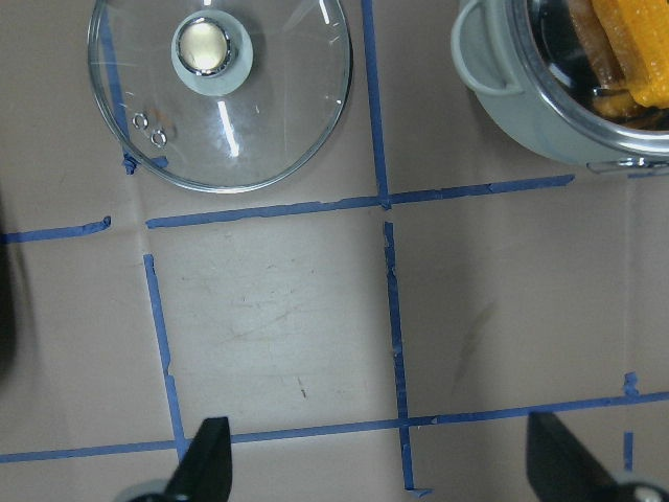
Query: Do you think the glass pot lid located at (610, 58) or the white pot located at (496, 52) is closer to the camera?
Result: The white pot
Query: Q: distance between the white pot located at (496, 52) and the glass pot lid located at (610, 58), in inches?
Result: About 5.3 inches
